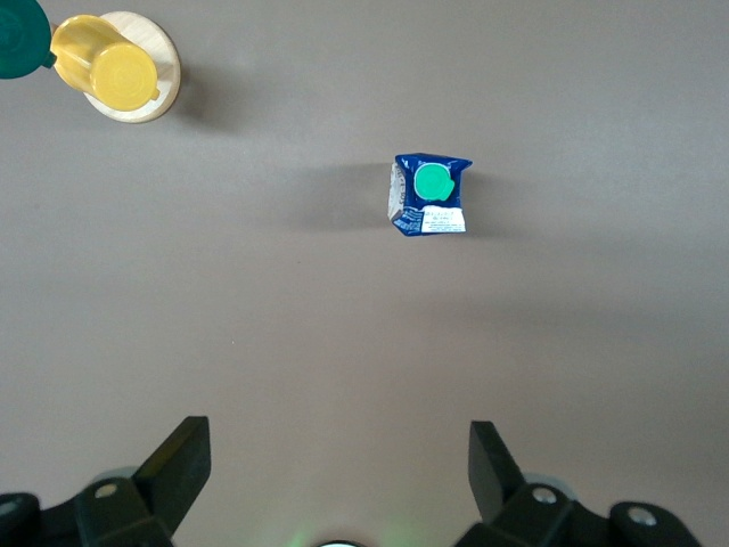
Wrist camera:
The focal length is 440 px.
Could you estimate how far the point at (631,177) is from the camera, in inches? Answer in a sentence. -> The point at (631,177) lies at roughly 22.5 inches from the camera.
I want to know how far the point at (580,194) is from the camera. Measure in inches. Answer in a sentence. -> The estimated depth of the point at (580,194) from the camera is 22.8 inches.
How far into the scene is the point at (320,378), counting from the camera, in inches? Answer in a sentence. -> The camera is separated from the point at (320,378) by 25.6 inches.
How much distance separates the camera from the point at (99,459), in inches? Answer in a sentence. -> The estimated depth of the point at (99,459) from the camera is 27.2 inches.
